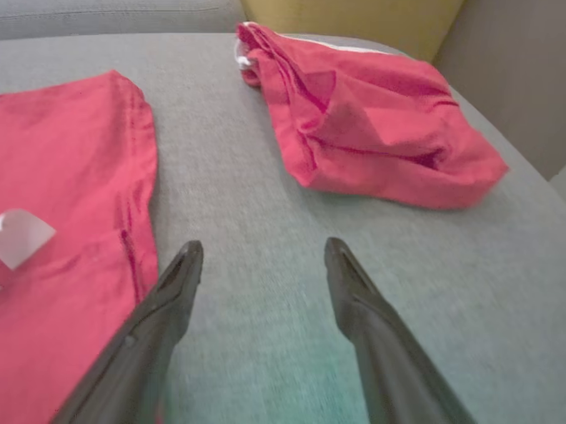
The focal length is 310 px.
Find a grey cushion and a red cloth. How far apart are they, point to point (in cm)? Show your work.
Grey cushion: pixel (535, 323), depth ≈ 15.8 cm
Red cloth: pixel (376, 136), depth ≈ 15.6 cm
Gap across the image ≈ 13.0 cm
Depth gap = 15.8 - 15.6 = 0.2 cm
Total distance = sqrt(gap across the image^2 + depth gap^2) = sqrt(13.0^2 + 0.2^2) = 13.0 cm
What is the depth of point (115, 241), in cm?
13.1
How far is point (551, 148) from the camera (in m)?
0.52
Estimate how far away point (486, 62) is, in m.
0.47
